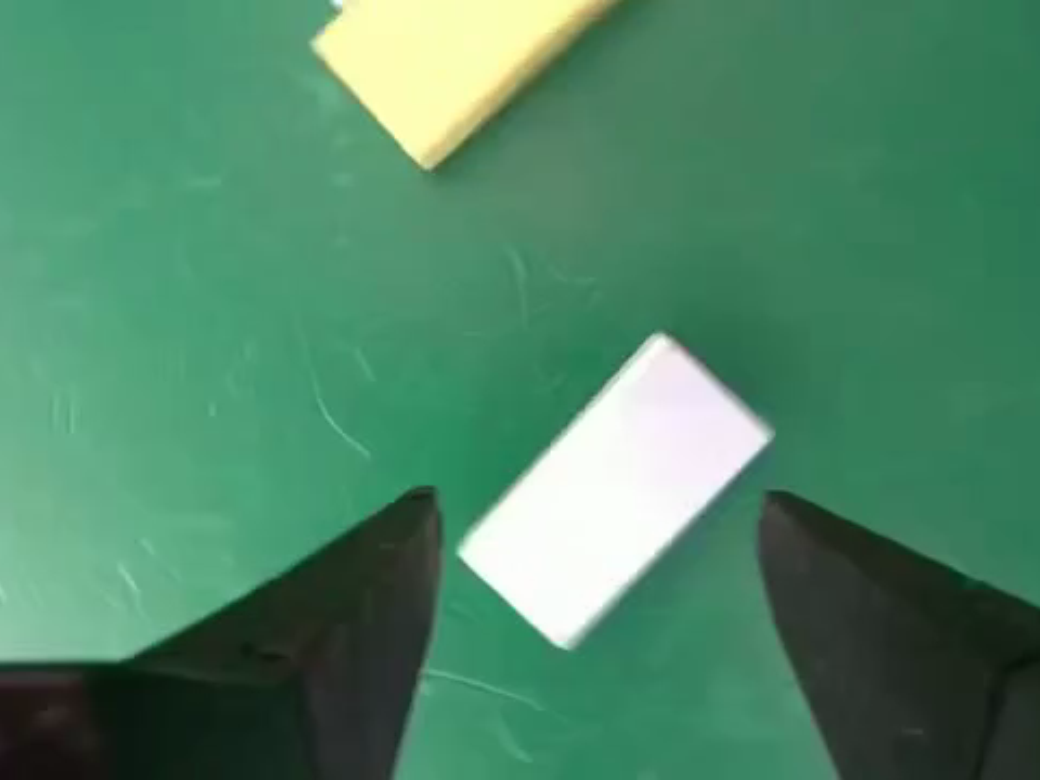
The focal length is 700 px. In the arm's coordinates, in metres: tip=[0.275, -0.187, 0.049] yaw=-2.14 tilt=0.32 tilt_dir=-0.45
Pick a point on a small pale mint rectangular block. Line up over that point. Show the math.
Small pale mint rectangular block: pixel (614, 488)
Going straight down, the gripper lands at: (597, 489)
Error right in the picture ~ 0.003 m
Error up in the picture ~ 0.001 m
Picture right, in the arm's axes = (cos(yaw), sin(yaw)) = (cos(-2.14), sin(-2.14)) = (-0.539, -0.842)
Picture up, in the arm's axes = (-sin(yaw), cos(yaw)) = (0.842, -0.539)
Move = error right * picture right + error up * picture up = 0.003 * (-0.539, -0.842) + 0.001 * (0.842, -0.539) = (-0.001, -0.003) m
Target = tip + move = (0.275, -0.187) + (-0.001, -0.003) = (0.274, -0.190) m
Length of the move = sqrt((-0.001)**2 + (-0.003)**2) = 0.003 m
Lined up before moving (within 0.02 m)? 0.003 < 0.02, so yes
